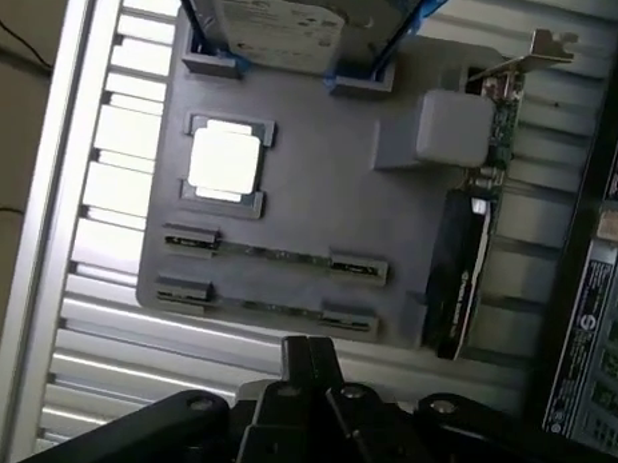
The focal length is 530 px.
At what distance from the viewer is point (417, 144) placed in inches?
8.48

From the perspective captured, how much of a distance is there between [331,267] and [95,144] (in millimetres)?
180

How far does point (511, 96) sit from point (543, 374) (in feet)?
0.630

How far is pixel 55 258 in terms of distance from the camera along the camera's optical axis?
0.351m

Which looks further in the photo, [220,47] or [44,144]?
[44,144]

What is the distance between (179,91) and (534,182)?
0.813ft

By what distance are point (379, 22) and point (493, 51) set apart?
0.151m

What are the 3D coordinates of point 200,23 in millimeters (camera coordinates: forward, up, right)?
(274, 112, -58)

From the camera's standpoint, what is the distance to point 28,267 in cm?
34.9

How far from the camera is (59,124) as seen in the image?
0.342 meters

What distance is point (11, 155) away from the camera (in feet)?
3.807

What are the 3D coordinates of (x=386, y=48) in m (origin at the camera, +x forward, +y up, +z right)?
(0.269, 0.094, 0.040)

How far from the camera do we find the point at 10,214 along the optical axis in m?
1.175

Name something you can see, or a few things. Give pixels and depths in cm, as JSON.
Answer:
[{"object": "processor chip", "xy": [226, 159], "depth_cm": 32.9}, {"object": "hard drive", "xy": [302, 10], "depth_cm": 22.7}, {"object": "ram", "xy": [276, 255], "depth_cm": 34.9}, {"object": "grey tray", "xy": [322, 190], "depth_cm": 34.8}]

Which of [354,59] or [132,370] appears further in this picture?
[132,370]

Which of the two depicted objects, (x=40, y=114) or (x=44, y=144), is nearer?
(x=44, y=144)

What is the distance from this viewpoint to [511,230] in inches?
14.62

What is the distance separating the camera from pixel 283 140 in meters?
0.344
